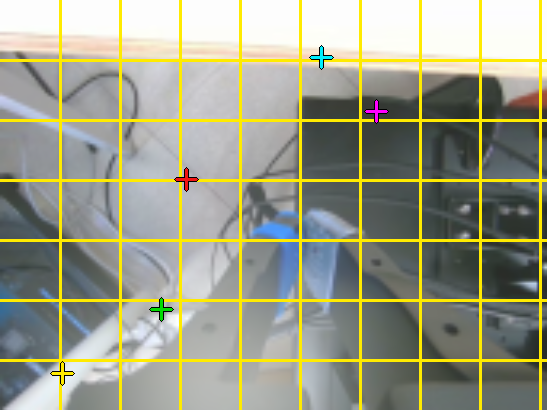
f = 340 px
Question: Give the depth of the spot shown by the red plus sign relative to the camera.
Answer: approximately 32.9 inches

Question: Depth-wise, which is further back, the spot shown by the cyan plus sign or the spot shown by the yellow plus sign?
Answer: the spot shown by the yellow plus sign

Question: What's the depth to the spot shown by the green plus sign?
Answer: approximately 32.0 inches

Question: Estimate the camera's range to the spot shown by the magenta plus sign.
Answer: approximately 14.5 inches

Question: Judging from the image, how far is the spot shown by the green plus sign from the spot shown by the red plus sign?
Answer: approximately 12.7 inches

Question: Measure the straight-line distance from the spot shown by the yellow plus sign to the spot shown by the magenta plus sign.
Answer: approximately 18.7 inches

